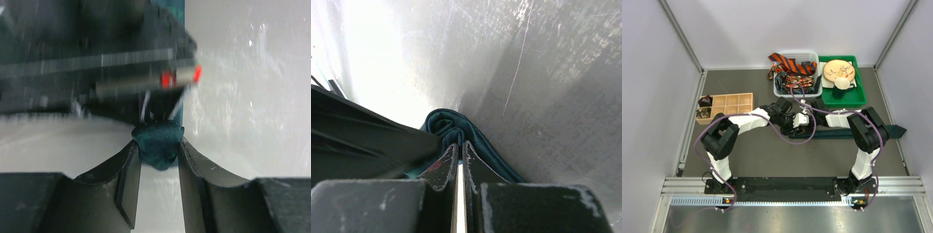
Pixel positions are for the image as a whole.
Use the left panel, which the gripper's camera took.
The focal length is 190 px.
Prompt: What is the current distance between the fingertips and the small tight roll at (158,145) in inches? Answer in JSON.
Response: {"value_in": 0.5}

